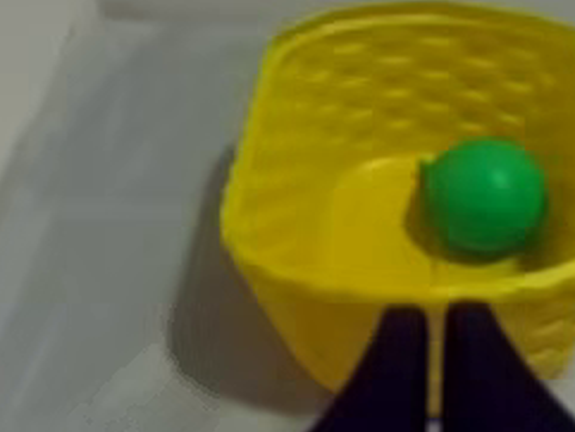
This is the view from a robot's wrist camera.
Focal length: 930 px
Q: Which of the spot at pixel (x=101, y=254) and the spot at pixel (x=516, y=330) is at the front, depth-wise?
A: the spot at pixel (x=516, y=330)
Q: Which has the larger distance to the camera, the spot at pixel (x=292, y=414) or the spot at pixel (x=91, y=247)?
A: the spot at pixel (x=91, y=247)
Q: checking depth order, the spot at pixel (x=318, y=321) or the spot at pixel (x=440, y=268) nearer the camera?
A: the spot at pixel (x=318, y=321)
